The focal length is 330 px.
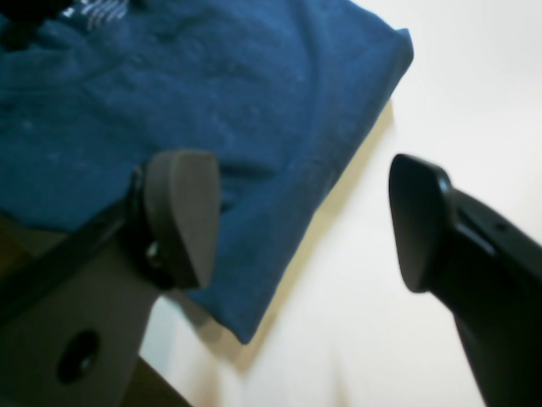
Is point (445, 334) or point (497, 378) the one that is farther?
point (445, 334)

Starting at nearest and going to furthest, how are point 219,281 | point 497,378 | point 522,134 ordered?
point 497,378, point 219,281, point 522,134

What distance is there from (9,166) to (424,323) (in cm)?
25.6

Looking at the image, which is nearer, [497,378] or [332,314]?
[497,378]

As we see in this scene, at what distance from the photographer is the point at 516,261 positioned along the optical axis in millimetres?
56

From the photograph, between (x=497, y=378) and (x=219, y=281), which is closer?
(x=497, y=378)

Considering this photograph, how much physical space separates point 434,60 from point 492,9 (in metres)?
0.08

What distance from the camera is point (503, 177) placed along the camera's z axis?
224mm

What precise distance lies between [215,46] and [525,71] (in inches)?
9.44

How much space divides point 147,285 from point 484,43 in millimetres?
291

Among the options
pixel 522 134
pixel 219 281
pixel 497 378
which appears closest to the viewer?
pixel 497 378

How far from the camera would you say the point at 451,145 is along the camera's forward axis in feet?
0.73

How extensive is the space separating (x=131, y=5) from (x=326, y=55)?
0.12 meters

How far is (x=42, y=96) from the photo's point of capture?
0.19 meters

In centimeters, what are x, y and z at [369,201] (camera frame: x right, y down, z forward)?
(6.6, -0.1, 21.2)

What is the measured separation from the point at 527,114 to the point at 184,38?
255 millimetres

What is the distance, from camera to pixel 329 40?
0.21 m

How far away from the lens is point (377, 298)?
203 millimetres

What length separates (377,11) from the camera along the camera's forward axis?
0.765 ft

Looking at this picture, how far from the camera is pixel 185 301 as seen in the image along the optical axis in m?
0.19

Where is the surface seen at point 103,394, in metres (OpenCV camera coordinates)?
(-0.034, 0.040, 0.071)

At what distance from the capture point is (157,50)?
200 millimetres

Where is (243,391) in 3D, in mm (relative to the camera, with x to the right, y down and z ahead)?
(-15, 107, 189)
